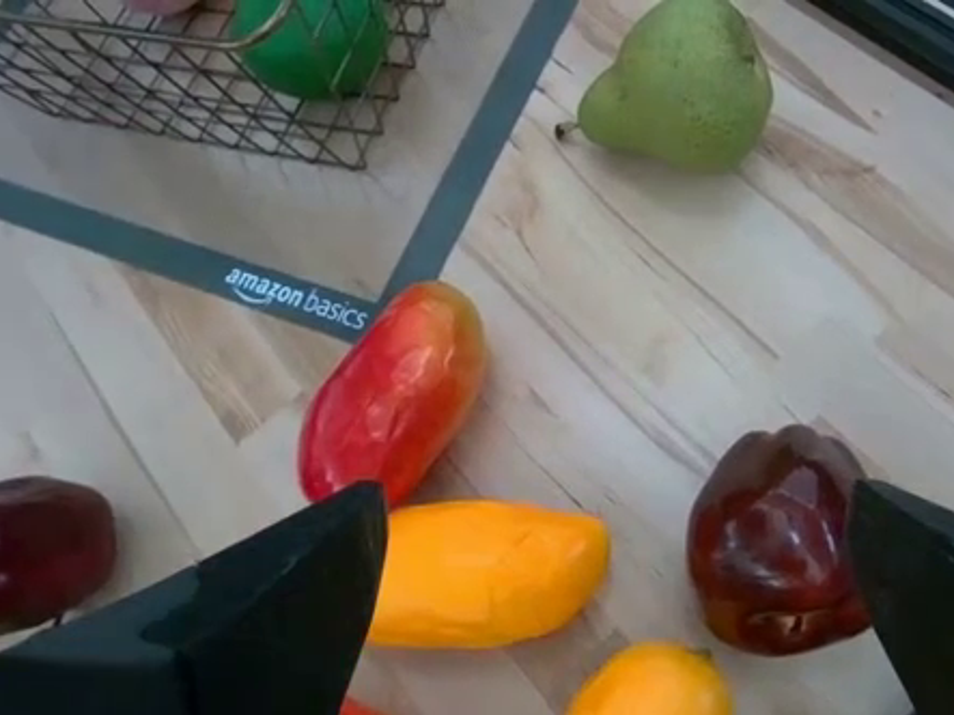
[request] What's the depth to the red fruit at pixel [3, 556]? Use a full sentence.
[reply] From where the picture was taken, the red fruit at pixel [3, 556] is about 11.0 in away.
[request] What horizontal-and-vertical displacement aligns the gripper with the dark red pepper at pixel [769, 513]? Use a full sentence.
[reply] In the plane normal to the approach direction, the tool must move to align with the dark red pepper at pixel [769, 513] by 2.5 in to the right and 2.7 in down.
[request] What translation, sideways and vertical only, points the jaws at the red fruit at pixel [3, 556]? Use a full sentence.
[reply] You point straight at the red fruit at pixel [3, 556] after moving 9.1 in to the left and 4.1 in down.
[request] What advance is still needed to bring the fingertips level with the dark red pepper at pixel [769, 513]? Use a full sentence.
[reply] The remaining forward travel before the fingers are even with the dark red pepper at pixel [769, 513] is 4.6 in.
